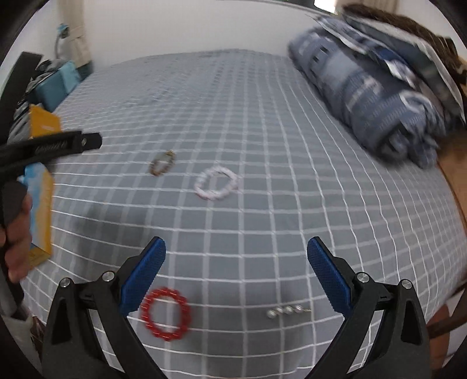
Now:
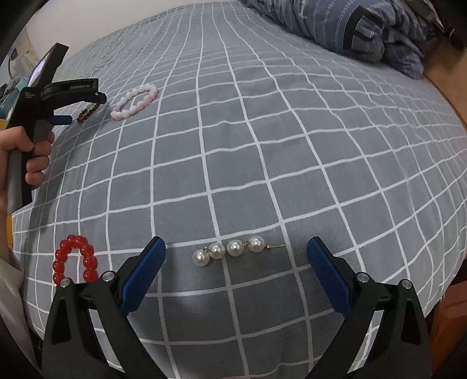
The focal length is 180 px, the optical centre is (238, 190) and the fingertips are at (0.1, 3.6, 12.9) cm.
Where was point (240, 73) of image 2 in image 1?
[301, 183]
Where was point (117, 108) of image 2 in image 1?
[201, 184]
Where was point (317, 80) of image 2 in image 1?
[349, 197]
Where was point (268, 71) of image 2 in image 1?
[318, 185]
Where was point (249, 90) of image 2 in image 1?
[306, 205]
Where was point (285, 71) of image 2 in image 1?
[330, 186]
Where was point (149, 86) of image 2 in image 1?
[228, 171]
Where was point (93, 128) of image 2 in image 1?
[174, 193]
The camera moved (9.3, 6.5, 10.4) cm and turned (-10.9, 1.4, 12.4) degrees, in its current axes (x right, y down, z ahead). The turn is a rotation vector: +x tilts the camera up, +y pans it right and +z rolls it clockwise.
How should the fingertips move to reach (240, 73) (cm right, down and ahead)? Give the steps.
Match in image 1: (301, 183)
Lens distortion: too large to triangulate
Depth ~ 21.3 cm
Right of the camera ~ 0.3 cm
Down from the camera ~ -16.3 cm
From the fingertips = (right, down, depth) - fingertips = (0.3, -16.3, 21.3) - (0.1, 3.6, 12.9) = (0.2, -19.9, 8.4) cm
Would closing now pinch that exact spot? no
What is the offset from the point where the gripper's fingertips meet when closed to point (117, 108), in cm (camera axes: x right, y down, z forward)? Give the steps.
Match in image 1: (201, 184)
Lens distortion: too large to triangulate
Depth ~ 19.5 cm
Right of the camera ~ -17.4 cm
Down from the camera ~ -11.7 cm
From the fingertips = (right, down, depth) - fingertips = (-17.4, -11.7, 19.5) - (0.1, 3.6, 12.9) = (-17.5, -15.3, 6.6) cm
Would closing now pinch that exact spot? no
